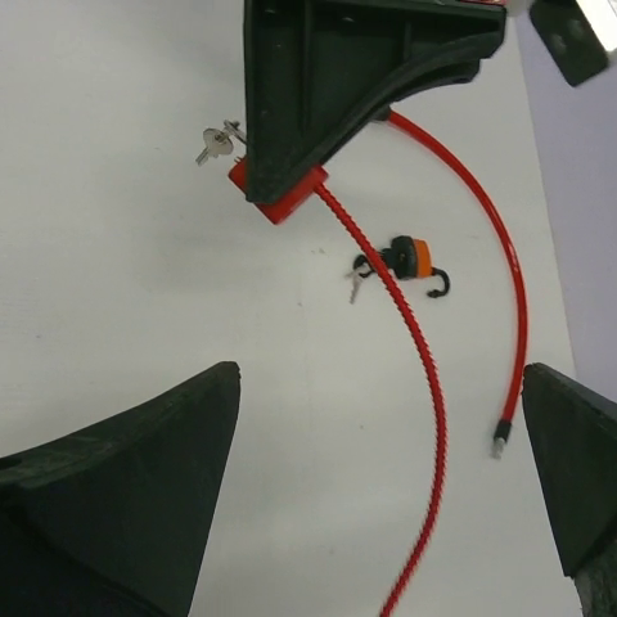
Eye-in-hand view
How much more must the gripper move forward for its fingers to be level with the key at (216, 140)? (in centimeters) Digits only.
12.8
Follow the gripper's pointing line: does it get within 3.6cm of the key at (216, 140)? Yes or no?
No
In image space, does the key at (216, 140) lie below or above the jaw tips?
Above
